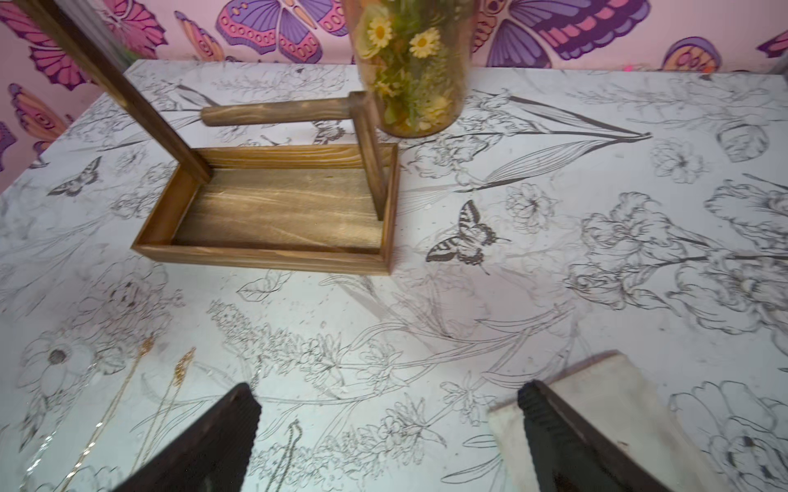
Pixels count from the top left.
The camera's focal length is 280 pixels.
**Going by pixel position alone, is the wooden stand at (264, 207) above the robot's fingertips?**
Yep.

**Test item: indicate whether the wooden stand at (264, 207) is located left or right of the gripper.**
My answer: left.

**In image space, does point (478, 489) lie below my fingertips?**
Yep.

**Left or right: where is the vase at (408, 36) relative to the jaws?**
From what I can see, right.

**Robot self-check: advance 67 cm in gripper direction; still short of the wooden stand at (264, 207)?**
nope

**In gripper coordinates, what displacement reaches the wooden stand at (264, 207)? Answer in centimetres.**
Move the gripper 16.6 cm left, 3.9 cm down and 28.3 cm forward.

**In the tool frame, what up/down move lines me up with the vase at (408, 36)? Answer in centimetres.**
The TCP, moving up or down in the gripper frame to center on the vase at (408, 36), needs to go 13.6 cm up.

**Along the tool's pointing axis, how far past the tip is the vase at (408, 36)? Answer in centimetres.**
Still 27.5 cm.

